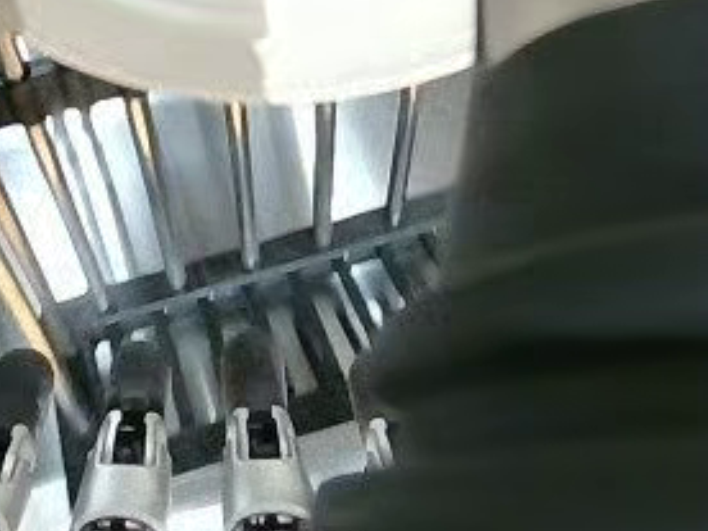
| the spot at pixel (678, 529) camera depth | 0.048 meters |
| depth to the spot at pixel (368, 321) | 0.314 meters |
| depth to the spot at pixel (270, 252) | 0.298 meters |
| estimated depth of the spot at pixel (309, 309) | 0.308 meters |
| the spot at pixel (404, 221) depth estimate | 0.313 meters |
